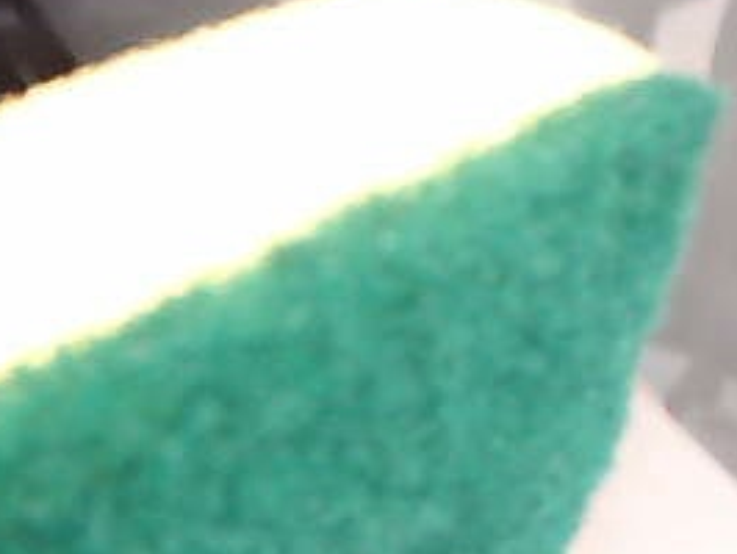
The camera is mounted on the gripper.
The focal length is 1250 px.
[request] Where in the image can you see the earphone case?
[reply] This image doesn't seem to have an earphone case in it.
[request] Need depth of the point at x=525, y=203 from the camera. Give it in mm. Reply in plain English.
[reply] Approximately 84mm.
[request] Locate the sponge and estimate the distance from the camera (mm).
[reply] x=220, y=488, 76mm
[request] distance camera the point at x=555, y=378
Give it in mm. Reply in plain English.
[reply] Somewhere near 89mm.
